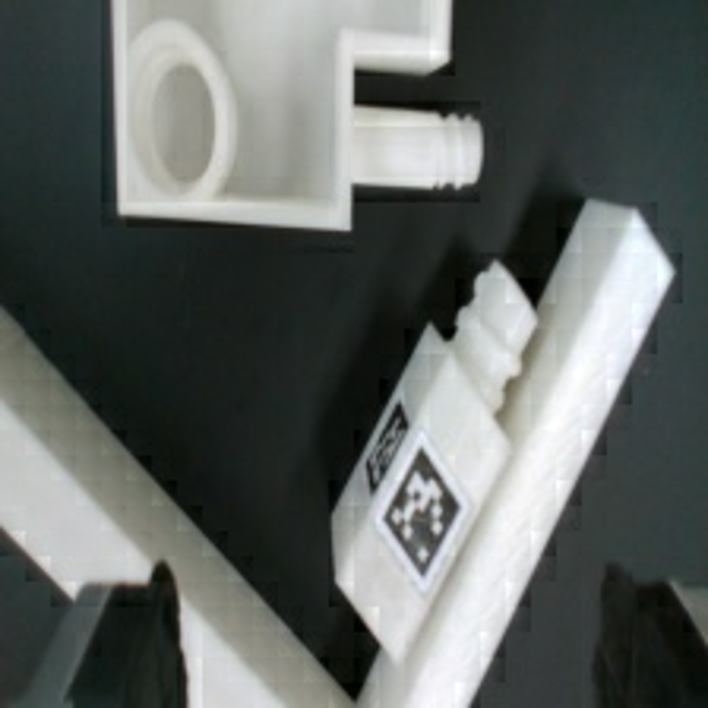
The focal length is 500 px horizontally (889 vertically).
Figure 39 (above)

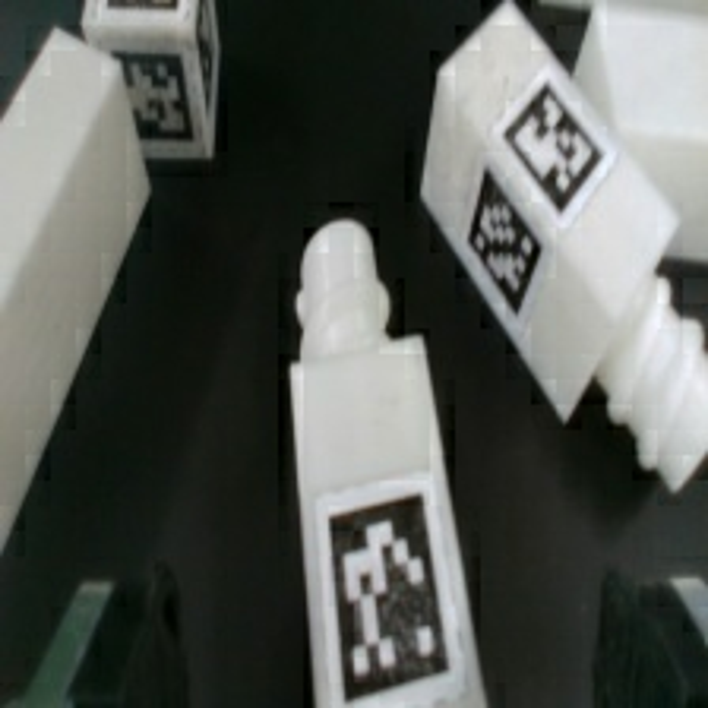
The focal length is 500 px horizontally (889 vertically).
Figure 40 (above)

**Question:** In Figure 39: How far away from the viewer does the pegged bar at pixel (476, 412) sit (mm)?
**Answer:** Roughly 172 mm.

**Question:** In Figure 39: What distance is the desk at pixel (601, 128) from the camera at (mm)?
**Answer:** Roughly 197 mm.

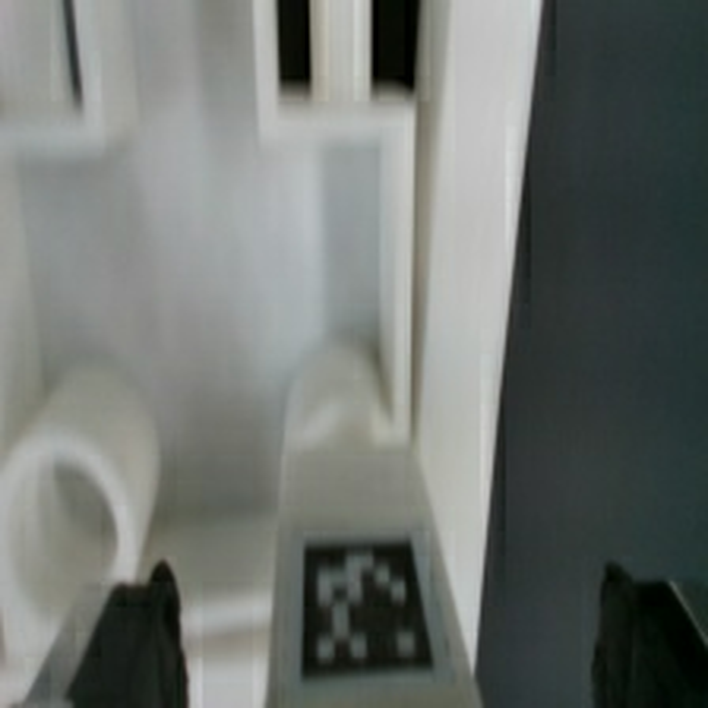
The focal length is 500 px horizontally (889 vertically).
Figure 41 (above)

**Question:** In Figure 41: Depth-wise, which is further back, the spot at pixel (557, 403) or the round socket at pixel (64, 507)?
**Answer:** The spot at pixel (557, 403).

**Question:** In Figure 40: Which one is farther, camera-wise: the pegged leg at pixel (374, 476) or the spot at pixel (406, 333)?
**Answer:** The spot at pixel (406, 333).

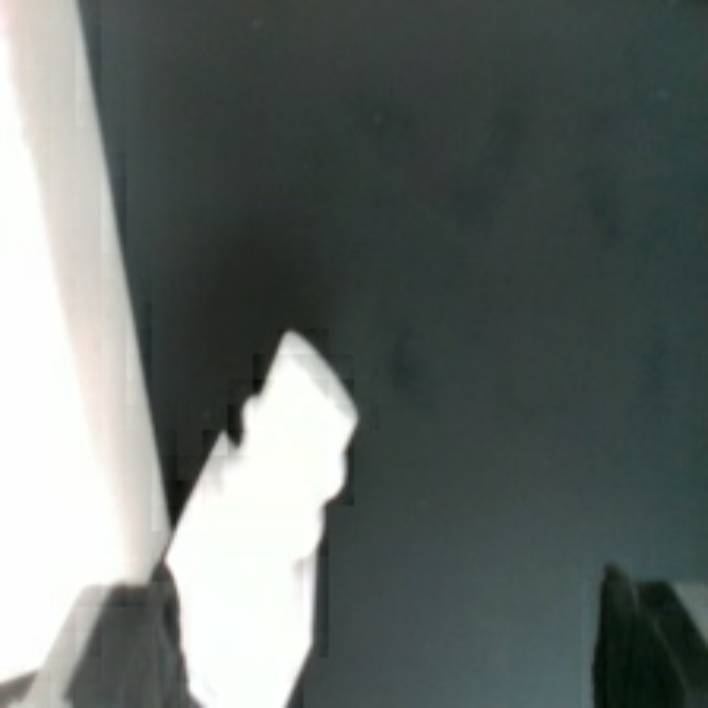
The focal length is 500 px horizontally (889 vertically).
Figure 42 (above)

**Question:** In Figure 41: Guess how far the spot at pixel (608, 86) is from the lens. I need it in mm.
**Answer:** Roughly 147 mm.

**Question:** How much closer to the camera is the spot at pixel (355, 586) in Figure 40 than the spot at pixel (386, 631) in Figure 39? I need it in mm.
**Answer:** 79 mm.

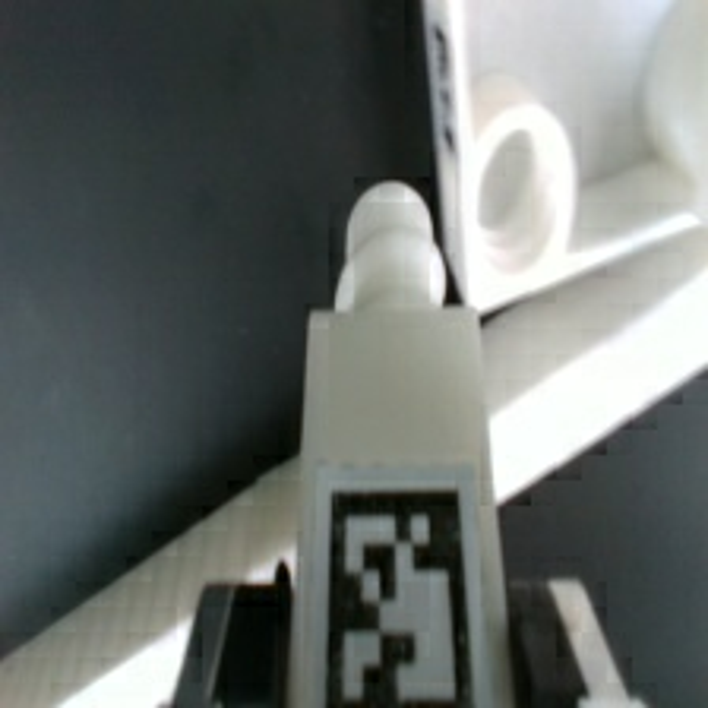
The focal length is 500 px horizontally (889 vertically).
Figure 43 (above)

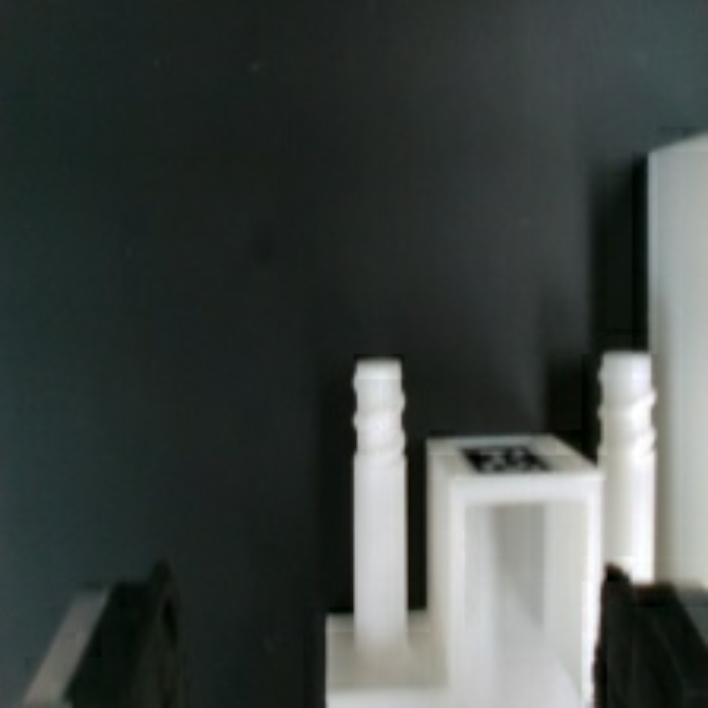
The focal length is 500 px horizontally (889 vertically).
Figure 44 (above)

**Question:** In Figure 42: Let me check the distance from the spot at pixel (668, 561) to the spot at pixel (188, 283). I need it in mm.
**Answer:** Roughly 136 mm.

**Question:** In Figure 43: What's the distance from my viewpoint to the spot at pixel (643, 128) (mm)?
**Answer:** Roughly 169 mm.

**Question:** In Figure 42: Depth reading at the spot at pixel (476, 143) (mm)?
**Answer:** Roughly 126 mm.

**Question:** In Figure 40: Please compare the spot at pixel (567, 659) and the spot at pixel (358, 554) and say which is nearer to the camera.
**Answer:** The spot at pixel (358, 554).

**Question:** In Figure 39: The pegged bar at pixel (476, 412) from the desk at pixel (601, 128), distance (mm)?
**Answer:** Roughly 86 mm.

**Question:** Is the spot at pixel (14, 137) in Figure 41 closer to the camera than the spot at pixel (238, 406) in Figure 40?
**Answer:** Yes.

